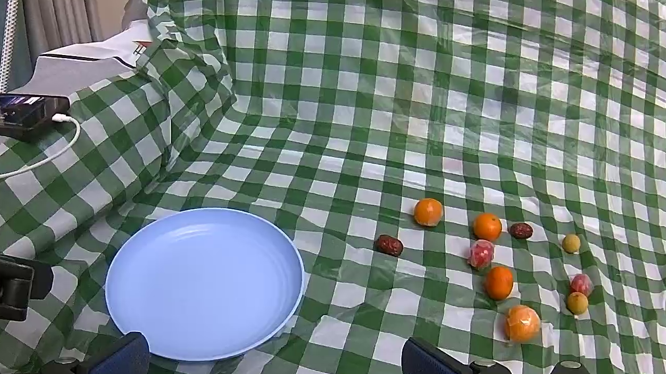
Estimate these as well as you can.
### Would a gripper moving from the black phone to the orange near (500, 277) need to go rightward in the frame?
yes

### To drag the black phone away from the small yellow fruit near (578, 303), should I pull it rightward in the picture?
no

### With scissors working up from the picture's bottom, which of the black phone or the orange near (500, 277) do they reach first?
the orange

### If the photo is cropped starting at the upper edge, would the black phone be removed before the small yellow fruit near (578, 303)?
yes

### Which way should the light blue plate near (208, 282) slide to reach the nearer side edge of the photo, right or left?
left

